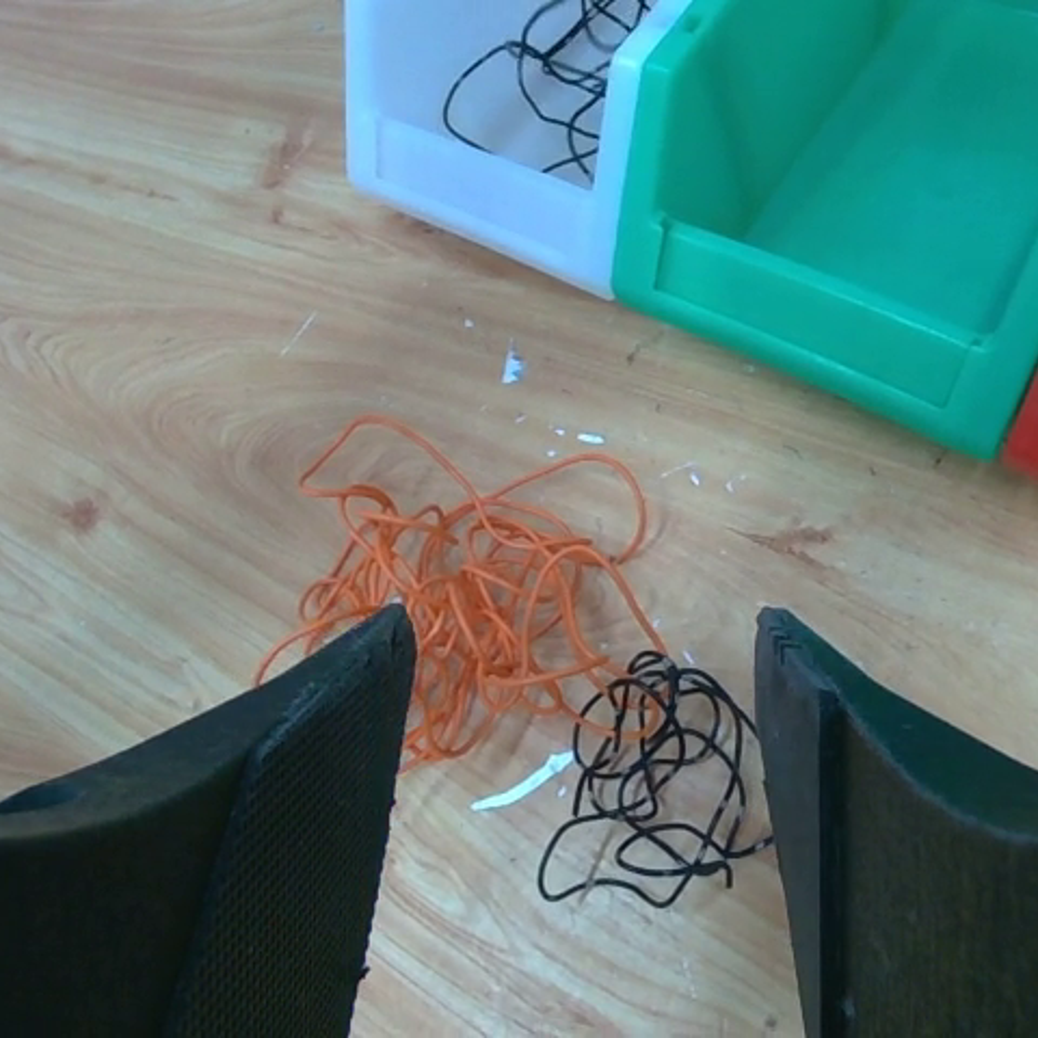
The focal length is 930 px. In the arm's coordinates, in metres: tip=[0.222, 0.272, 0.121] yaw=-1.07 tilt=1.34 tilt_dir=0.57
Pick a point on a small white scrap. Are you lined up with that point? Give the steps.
Small white scrap: at (559, 762)
Going straight down, the gripper lands at: (716, 769)
Error right in the image: about -0.043 m
Error up in the image: about 0.004 m
Image right, in the arm's axes = (cos(yaw), sin(yaw)) = (cos(-1.07), sin(-1.07)) = (0.480, -0.877)
Image up, in the arm's axes = (-sin(yaw), cos(yaw)) = (0.877, 0.480)
Move = error right * image right + error up * image up = -0.043 * (0.480, -0.877) + 0.004 * (0.877, 0.480) = (-0.017, 0.040) m
Goal = tip + move = (0.222, 0.272) + (-0.017, 0.040) = (0.205, 0.312) m
Distance to move = sqrt((-0.017)^2 + 0.040^2) = 0.043 m
Lined up (within 0.02 m)? 0.043 >= 0.02, so no
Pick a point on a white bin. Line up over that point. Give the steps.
White bin: at (533, 215)
Going straight down, the gripper lands at: (716, 769)
Error right in the image: about -0.042 m
Error up in the image: about 0.162 m
Image right, in the arm's axes = (cos(yaw), sin(yaw)) = (cos(-1.07), sin(-1.07)) = (0.480, -0.877)
Image up, in the arm's axes = (-sin(yaw), cos(yaw)) = (0.877, 0.480)
Move = error right * image right + error up * image up = -0.042 * (0.480, -0.877) + 0.162 * (0.877, 0.480) = (0.122, 0.115) m
Goal = tip + move = (0.222, 0.272) + (0.122, 0.115) = (0.344, 0.387) m
Distance to move = sqrt(0.122^2 + 0.115^2) = 0.168 m
Lined up to begin with (within 0.02 m)? 0.168 >= 0.02, so no
